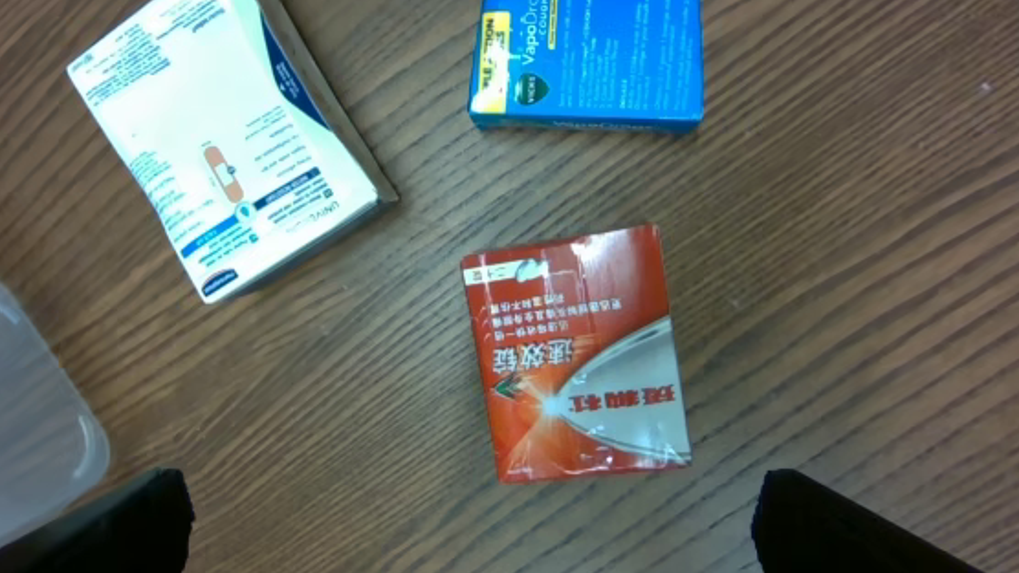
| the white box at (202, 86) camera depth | 22.0 cm |
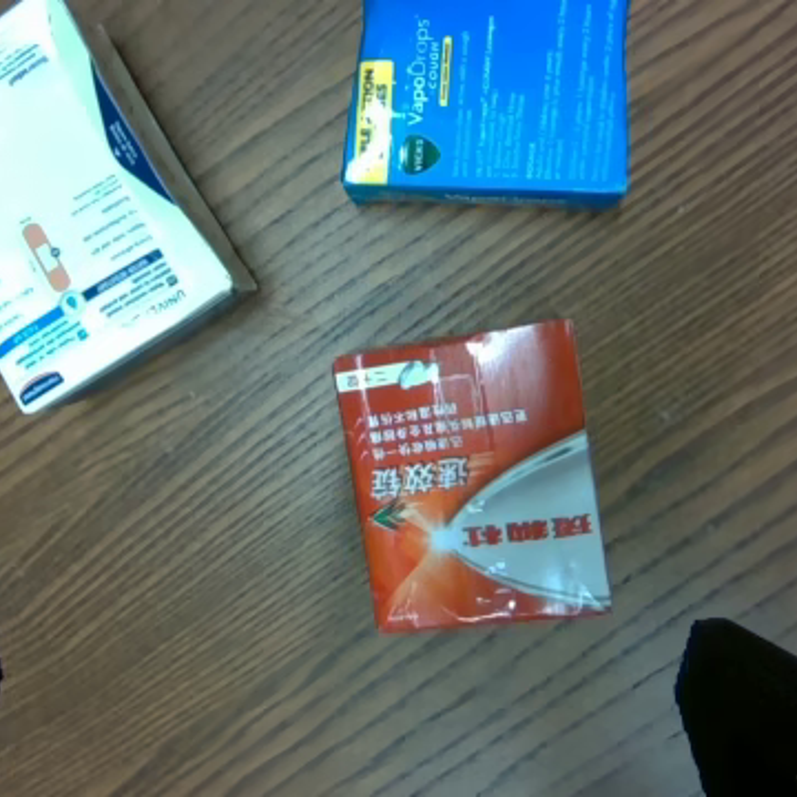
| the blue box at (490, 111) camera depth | 20.4 cm |
